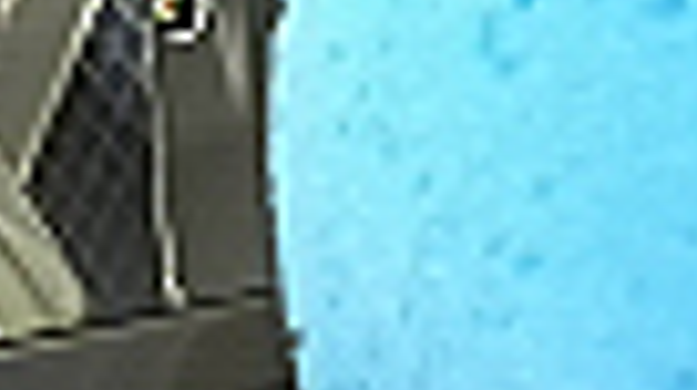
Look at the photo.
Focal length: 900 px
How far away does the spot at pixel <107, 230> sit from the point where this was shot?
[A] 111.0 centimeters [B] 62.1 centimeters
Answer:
A
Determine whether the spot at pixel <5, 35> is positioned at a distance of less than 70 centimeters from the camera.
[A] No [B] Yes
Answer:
A
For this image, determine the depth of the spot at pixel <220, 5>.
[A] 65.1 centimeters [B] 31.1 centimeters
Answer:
A
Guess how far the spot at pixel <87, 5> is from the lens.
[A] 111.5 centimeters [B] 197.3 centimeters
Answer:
A
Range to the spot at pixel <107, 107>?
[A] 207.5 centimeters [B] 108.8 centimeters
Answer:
B
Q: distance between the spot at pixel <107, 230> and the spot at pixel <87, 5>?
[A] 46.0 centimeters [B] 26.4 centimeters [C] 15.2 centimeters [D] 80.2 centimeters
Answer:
B
